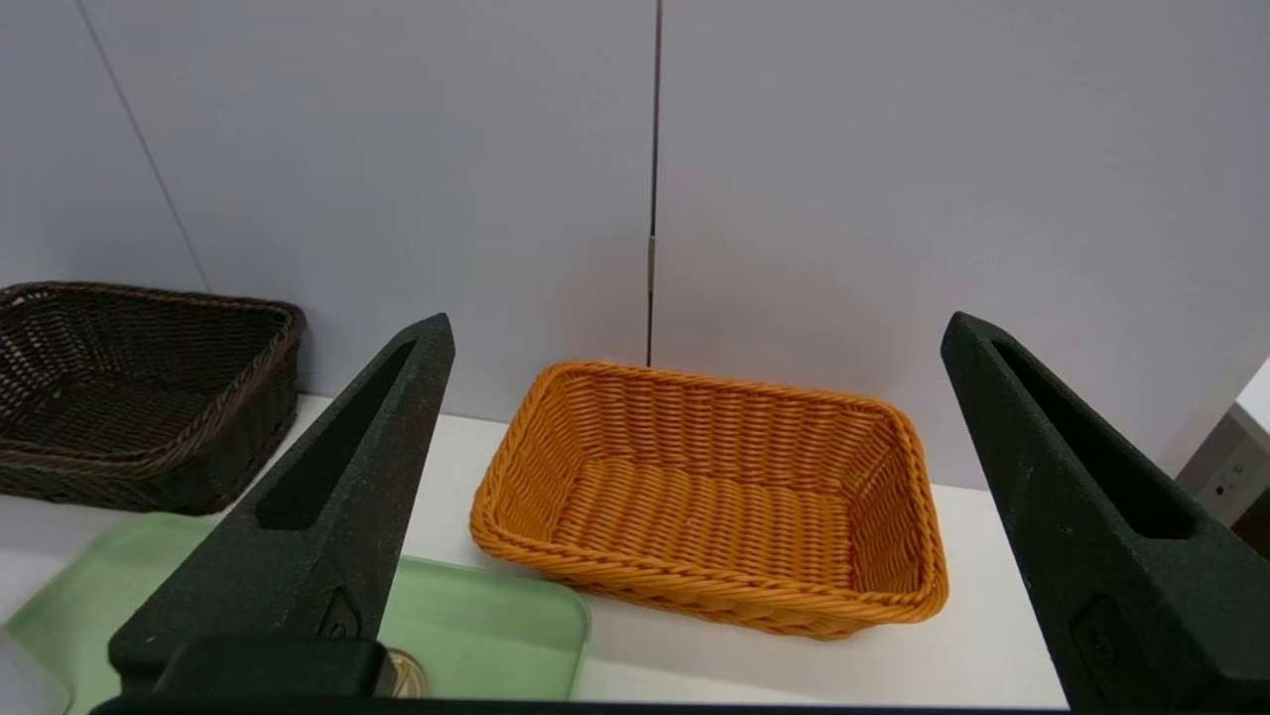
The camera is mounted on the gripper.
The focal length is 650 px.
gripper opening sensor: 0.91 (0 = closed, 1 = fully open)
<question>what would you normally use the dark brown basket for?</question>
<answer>it's normally used for storing or carrying things.</answer>
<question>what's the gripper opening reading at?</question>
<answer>0.91</answer>
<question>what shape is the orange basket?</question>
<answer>rectangular with rounded corners</answer>
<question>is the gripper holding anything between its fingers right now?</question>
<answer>no, nothing</answer>
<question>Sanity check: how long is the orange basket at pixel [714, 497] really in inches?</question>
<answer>Approximately 11.8 inches.</answer>
